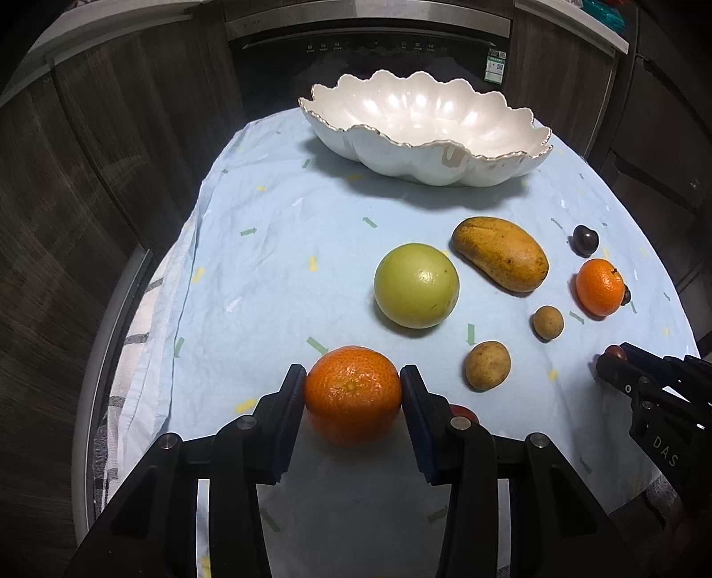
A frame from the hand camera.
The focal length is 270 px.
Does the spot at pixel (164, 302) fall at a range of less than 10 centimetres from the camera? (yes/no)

No.

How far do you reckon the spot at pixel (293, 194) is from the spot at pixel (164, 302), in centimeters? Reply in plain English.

Approximately 14.9 centimetres.

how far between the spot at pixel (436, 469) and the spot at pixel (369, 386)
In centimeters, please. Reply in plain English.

That's roughly 4.5 centimetres.

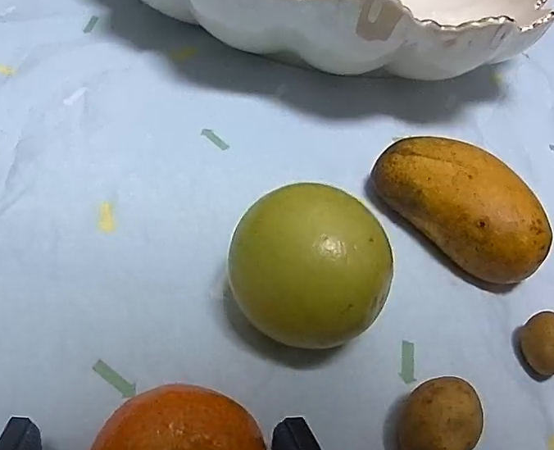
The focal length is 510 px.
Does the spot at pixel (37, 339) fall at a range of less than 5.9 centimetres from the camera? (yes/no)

No.

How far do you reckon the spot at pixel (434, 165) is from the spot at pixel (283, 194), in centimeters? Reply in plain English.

Approximately 7.3 centimetres.

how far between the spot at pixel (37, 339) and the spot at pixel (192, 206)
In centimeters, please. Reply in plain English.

That's roughly 7.4 centimetres.

